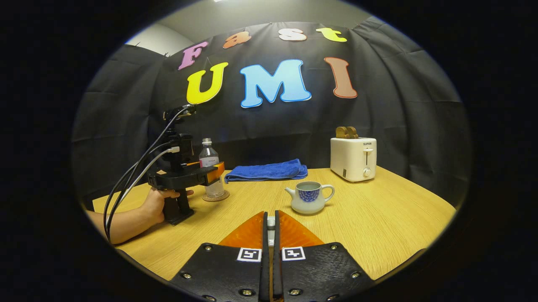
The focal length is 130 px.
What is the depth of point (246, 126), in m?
0.657
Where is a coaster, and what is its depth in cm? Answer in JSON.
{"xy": [206, 197], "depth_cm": 36.2}
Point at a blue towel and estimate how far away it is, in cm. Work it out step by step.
Pixel: (288, 170)
Opposite edges: (228, 173), (306, 168)
Size in the image = sqrt((306 - 228)^2 + (173 - 168)^2) = 78 px
Real size: about 34.6 cm
Distance from the camera = focal length * real size / size in the image = 130 * 34.6 / 78 = 57.7 cm
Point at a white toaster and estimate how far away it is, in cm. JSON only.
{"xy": [354, 151], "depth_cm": 37.3}
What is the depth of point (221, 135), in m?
0.687
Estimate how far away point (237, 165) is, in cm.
71.1
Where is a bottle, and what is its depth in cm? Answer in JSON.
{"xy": [208, 156], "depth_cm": 33.2}
